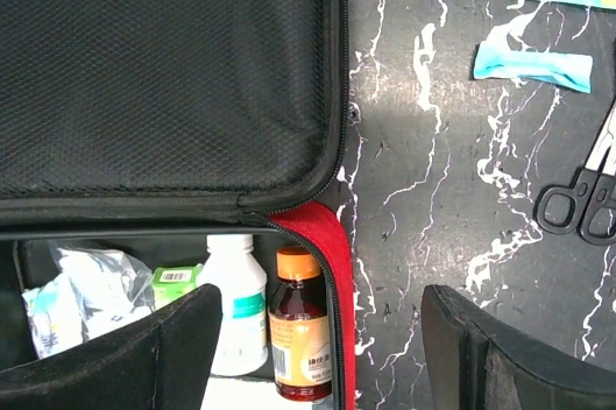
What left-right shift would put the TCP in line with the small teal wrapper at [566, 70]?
15.0 cm right.
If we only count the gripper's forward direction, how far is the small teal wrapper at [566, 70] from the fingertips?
18.0 cm.
